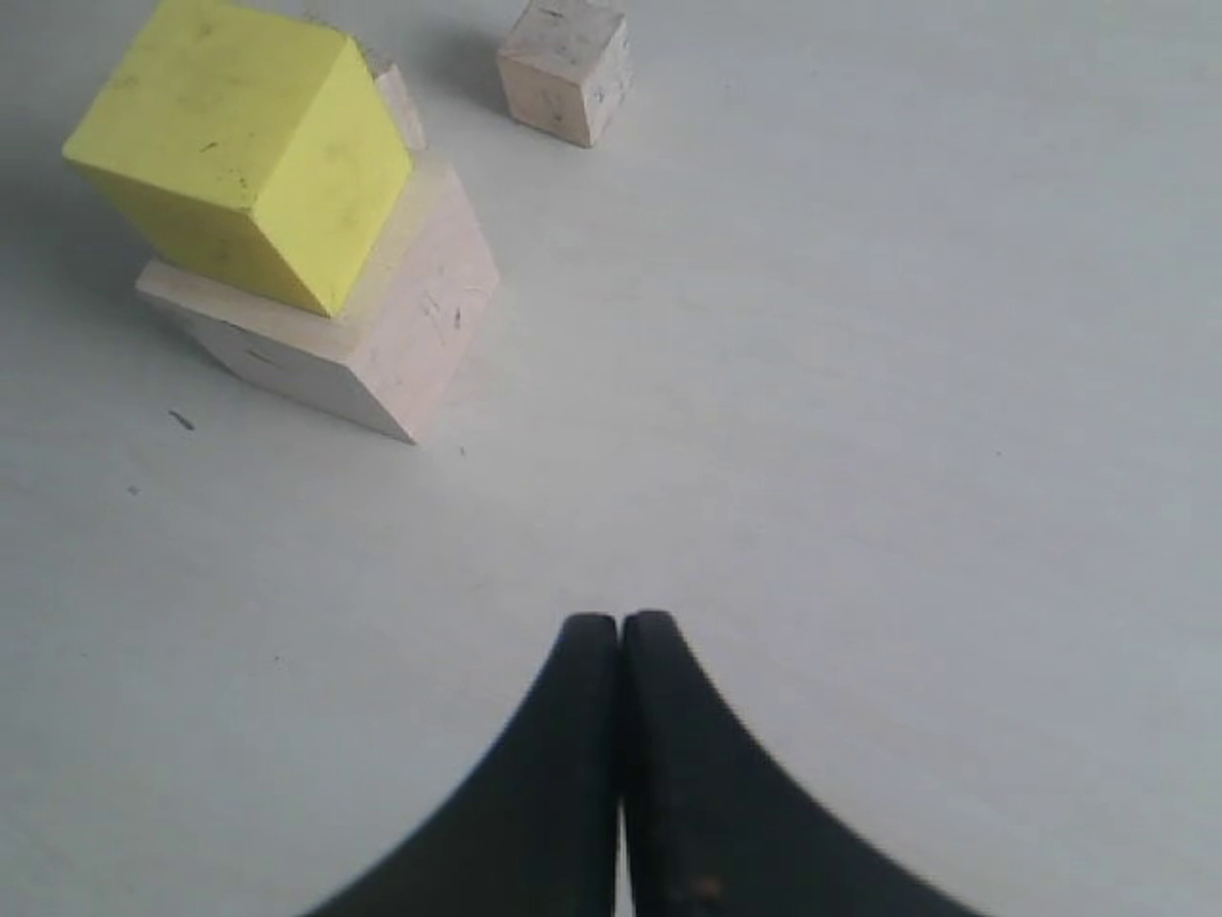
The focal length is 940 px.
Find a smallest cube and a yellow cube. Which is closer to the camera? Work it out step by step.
Smallest cube: pixel (566, 65), depth ≈ 37.4 cm
Yellow cube: pixel (239, 134), depth ≈ 24.9 cm
Comparison: 24.9 < 37.4
Closer: yellow cube
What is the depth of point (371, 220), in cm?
29.5
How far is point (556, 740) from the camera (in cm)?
8.4
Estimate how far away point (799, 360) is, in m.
0.364
